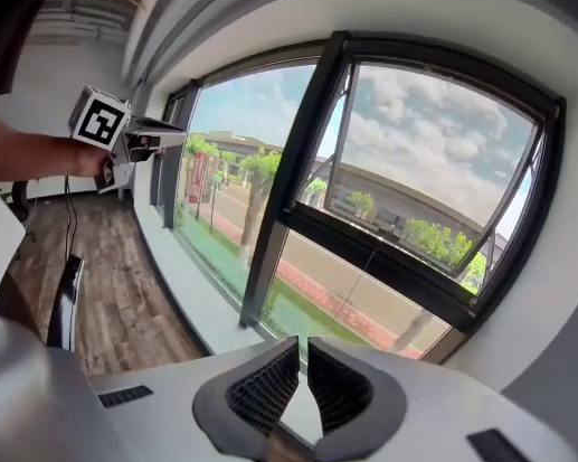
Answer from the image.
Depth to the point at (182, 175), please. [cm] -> Approximately 166.8 cm
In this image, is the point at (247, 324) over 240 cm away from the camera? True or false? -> False
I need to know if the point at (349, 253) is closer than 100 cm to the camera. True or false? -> True
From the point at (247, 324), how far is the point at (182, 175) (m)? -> Approximately 1.645 m
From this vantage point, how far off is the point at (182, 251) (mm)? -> Approximately 1579 mm
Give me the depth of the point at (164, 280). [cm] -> Approximately 115.4 cm
